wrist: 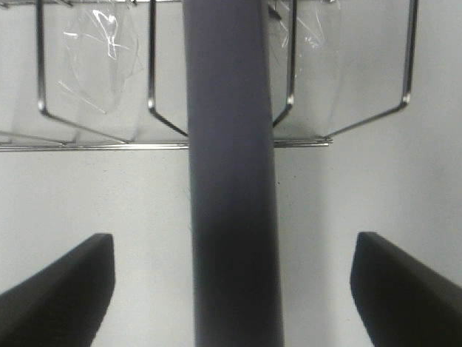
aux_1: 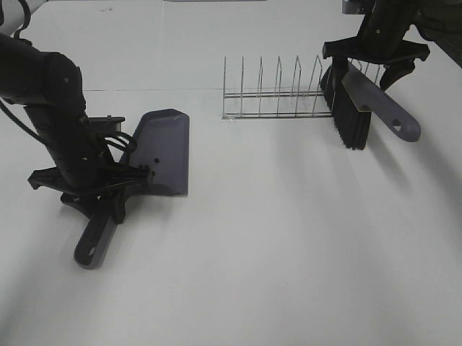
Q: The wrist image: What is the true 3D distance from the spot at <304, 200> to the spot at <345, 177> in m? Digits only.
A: 0.028
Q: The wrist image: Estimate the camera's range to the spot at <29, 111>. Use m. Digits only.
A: 0.221
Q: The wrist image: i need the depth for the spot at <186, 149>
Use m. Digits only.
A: 0.221
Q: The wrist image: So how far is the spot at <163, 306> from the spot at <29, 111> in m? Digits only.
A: 0.142
